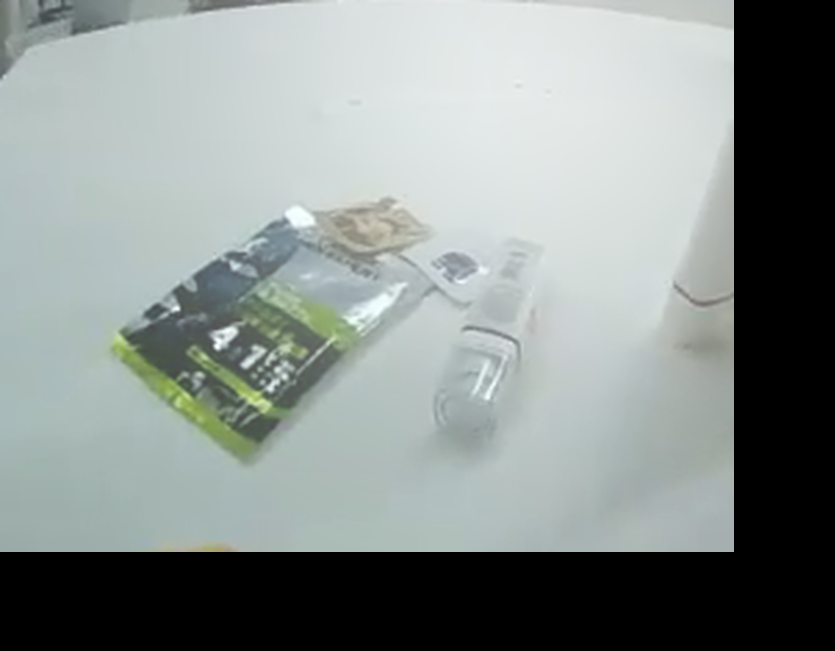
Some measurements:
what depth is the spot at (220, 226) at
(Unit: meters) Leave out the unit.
0.397
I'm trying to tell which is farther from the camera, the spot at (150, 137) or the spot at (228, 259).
spot at (150, 137)
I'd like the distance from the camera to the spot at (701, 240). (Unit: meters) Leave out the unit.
0.258
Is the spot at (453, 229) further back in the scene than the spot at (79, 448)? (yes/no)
Yes
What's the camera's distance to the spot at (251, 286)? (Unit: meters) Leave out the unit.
0.337
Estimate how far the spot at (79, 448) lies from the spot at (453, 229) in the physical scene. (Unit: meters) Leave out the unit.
0.269
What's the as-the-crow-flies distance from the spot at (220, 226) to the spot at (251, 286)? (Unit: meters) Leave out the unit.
0.080
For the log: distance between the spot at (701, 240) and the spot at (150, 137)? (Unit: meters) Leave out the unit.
0.476
